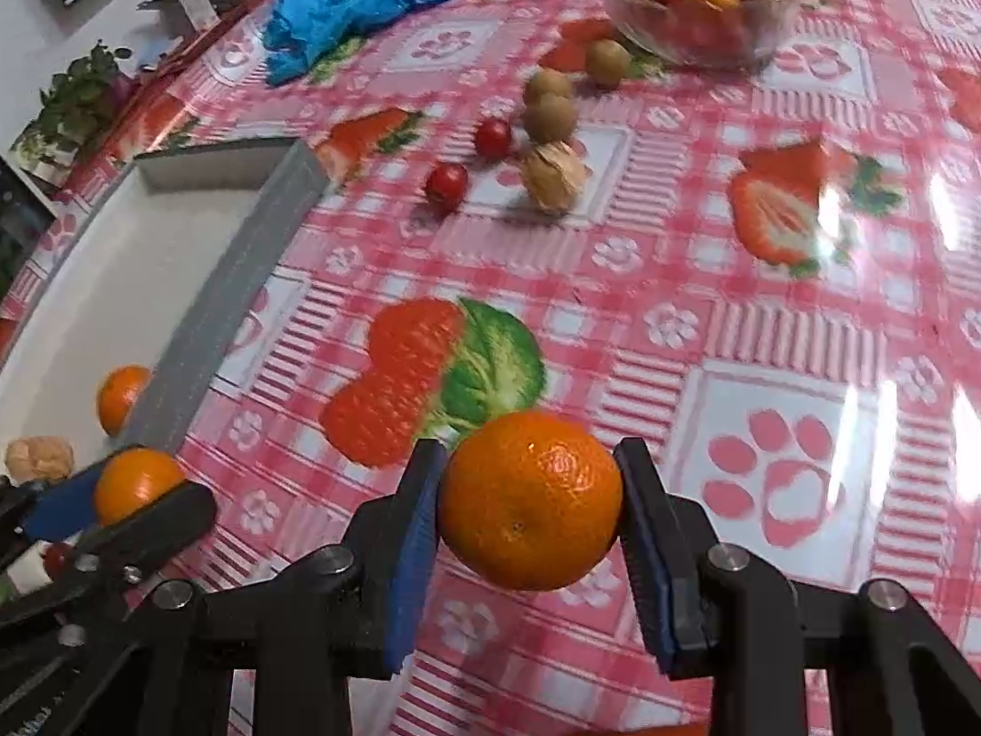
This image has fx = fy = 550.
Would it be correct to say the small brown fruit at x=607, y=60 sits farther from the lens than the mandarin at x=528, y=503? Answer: yes
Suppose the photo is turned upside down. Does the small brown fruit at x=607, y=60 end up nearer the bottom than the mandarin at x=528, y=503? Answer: yes
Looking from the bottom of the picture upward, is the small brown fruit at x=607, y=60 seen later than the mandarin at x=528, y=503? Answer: yes
